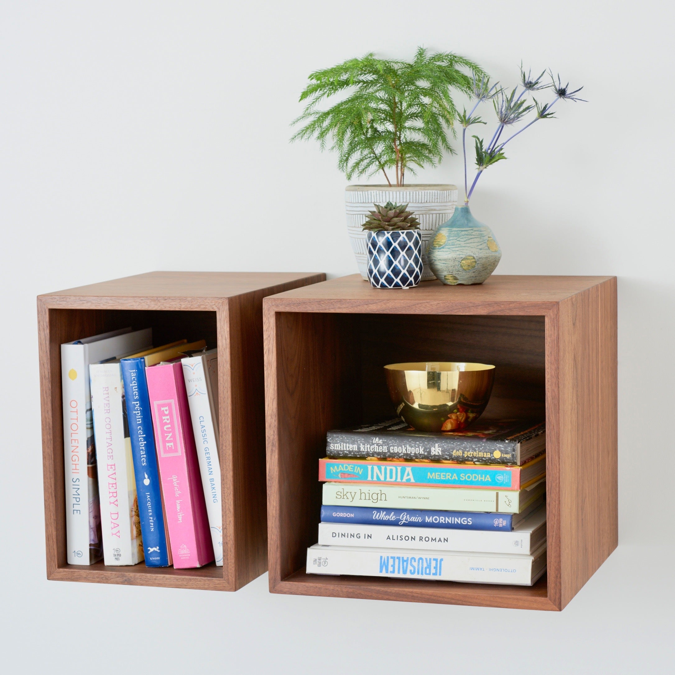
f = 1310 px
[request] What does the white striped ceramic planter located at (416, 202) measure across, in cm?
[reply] 14.0 centimetres or so.
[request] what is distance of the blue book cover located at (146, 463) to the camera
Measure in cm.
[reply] 163.1 centimetres or so.
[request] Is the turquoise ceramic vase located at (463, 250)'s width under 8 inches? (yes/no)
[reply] Yes.
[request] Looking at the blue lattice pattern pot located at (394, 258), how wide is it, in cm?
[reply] roughly 7.1 centimetres
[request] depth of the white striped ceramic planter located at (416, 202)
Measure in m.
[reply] About 1.663 metres from the camera.
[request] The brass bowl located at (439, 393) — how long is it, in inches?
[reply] close to 4.9 inches
